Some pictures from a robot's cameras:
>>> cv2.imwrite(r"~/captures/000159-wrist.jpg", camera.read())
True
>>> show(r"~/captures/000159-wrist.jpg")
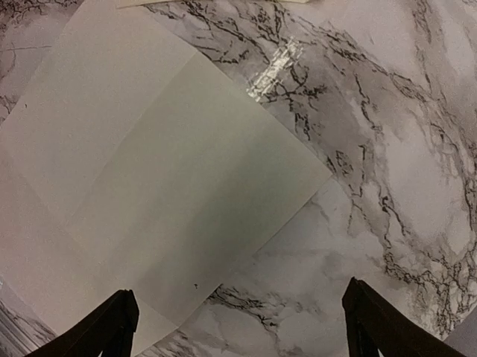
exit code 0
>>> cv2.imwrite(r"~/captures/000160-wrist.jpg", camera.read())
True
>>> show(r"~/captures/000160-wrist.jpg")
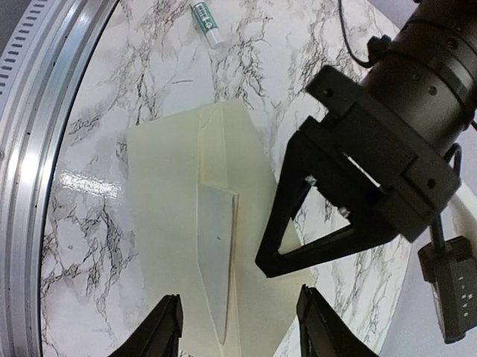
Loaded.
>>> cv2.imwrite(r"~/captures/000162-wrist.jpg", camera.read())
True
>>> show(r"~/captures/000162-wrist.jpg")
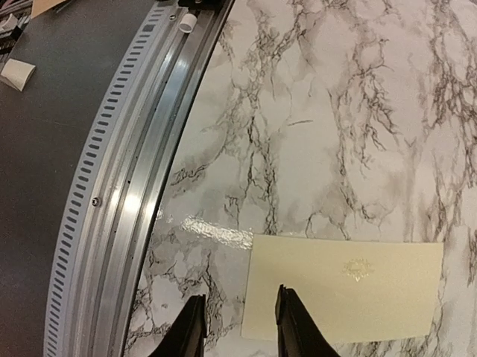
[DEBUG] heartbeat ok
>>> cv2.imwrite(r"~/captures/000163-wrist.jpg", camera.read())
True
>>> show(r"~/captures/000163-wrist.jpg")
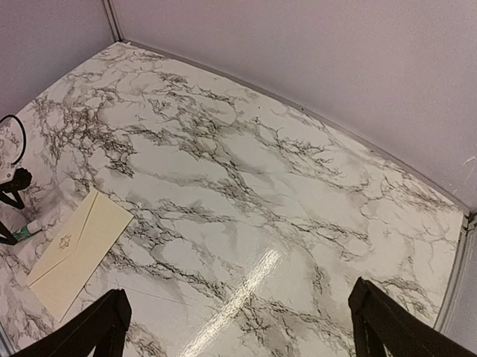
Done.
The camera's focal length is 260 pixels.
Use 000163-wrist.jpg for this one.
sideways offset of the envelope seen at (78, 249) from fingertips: 24.9 centimeters left
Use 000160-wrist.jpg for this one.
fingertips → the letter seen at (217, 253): 7.1 centimeters
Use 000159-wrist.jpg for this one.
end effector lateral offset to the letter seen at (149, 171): 4.6 centimeters left
